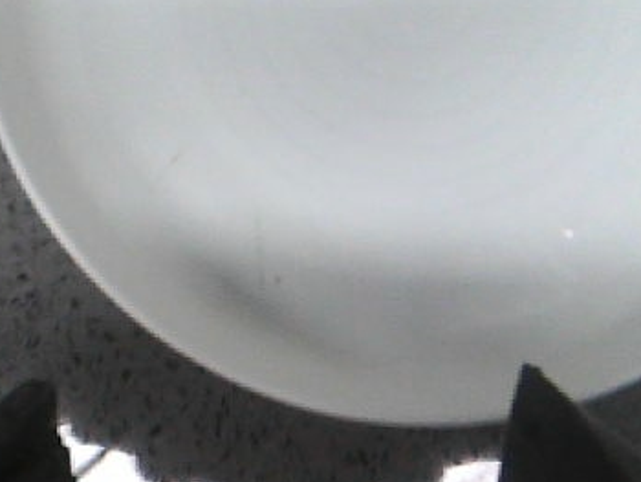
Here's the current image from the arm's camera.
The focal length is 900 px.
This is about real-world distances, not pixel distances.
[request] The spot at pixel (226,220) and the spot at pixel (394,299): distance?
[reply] approximately 40 mm
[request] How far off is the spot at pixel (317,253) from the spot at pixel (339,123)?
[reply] approximately 29 mm
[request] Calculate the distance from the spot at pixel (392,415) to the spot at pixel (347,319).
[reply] approximately 26 mm
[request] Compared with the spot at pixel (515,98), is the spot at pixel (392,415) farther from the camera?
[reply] no
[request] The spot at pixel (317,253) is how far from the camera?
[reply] approximately 194 mm
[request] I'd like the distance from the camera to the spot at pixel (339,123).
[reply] approximately 197 mm
